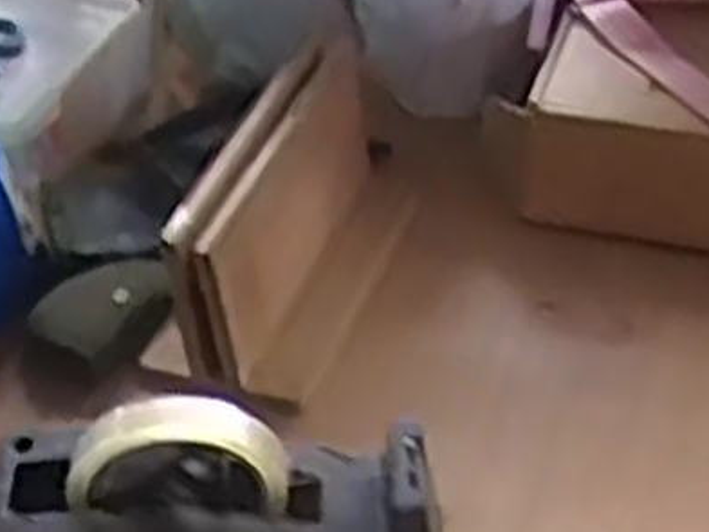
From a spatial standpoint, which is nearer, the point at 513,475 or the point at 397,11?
the point at 513,475

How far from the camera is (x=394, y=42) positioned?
987mm

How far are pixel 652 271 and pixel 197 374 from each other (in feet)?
0.945

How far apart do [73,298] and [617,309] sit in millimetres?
324

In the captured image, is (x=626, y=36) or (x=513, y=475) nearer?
(x=513, y=475)

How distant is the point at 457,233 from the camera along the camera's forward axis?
2.967ft

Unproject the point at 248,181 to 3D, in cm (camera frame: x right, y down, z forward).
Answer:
(-5.7, -4.6, 78.7)

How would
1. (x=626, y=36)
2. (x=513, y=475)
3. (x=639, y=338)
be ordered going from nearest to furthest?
(x=513, y=475)
(x=639, y=338)
(x=626, y=36)

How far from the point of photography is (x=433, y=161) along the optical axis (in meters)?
0.967

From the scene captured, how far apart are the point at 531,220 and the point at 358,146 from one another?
0.402 ft

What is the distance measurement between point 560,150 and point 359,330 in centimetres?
17.3

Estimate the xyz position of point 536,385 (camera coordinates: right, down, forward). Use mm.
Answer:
(104, 68, 809)

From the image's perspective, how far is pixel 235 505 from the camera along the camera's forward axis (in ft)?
2.132

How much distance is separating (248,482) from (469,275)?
27.1 centimetres

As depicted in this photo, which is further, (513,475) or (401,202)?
(401,202)

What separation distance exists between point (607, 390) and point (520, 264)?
11.2cm

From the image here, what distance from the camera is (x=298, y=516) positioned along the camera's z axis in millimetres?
652

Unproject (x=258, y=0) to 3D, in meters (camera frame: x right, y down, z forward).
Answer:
(-0.063, -0.177, 0.981)

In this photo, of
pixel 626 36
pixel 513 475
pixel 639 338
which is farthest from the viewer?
pixel 626 36

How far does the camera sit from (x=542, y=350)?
830mm

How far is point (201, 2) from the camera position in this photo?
99.5cm

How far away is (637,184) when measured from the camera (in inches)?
34.68

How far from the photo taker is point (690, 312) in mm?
843
